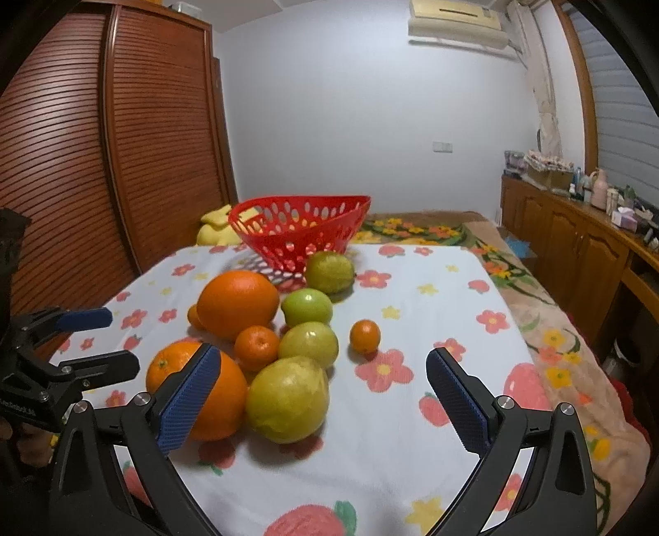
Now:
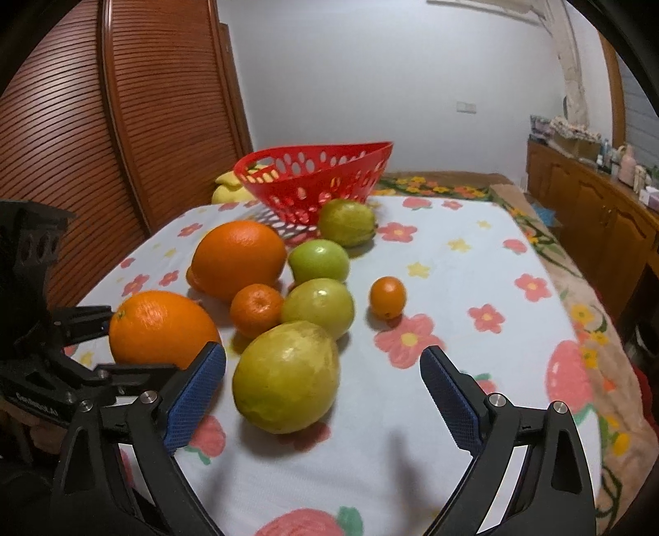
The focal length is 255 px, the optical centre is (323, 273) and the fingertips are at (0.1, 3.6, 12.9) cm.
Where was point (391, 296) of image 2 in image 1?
[368, 335]
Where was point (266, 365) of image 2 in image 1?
[275, 388]
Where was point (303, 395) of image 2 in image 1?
[304, 410]
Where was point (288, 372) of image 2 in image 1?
[293, 393]
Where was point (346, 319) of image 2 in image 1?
[332, 354]
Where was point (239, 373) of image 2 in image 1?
[253, 396]
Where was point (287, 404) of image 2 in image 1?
[293, 417]
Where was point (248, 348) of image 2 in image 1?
[258, 377]
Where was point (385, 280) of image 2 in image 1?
[362, 322]
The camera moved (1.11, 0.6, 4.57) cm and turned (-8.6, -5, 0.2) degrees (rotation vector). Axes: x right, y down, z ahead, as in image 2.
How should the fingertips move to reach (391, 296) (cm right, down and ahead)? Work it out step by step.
Same point in image 1: (368, 335)
Lens distortion: small
Corrected for the turn = (368, 335) rotated by (8.6, 5, -0.2) degrees = (390, 296)
Disparity in x = 390 - 391 = -1 px, too small to triangulate
Depth ≈ 19.2 cm
Right of the camera ≈ 5.3 cm
Down from the camera ≈ 1.8 cm
From the fingertips = (right, down, depth) - fingertips = (5.3, 1.8, 19.2) - (0.1, 3.6, 12.9) = (5.2, -1.8, 6.3) cm
Would closing now pinch that exact spot? no
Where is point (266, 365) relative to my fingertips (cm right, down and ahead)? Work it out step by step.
Same point in image 1: (275, 388)
Lens distortion: small
Corrected for the turn = (275, 388) rotated by (8.6, 5, -0.2) degrees = (300, 344)
Disparity in x = 300 - 266 = 34 px
Pixels from centre = 300 - 323 = -23 px
Depth = (focal length * move right - pixels from centre * move ahead) / disparity = (255 * 1.11 - (-23) * 4.57) / 34 = (283.05 - (-105.11)) / 34 = 388.16 / 34 = 11.4 cm
Right of the camera ≈ -2.7 cm
Down from the camera ≈ 4.4 cm
From the fingertips = (right, down, depth) - fingertips = (-2.7, 4.4, 11.4) - (0.1, 3.6, 12.9) = (-2.8, 0.8, -1.5) cm
Would closing now pinch that exact spot? maybe
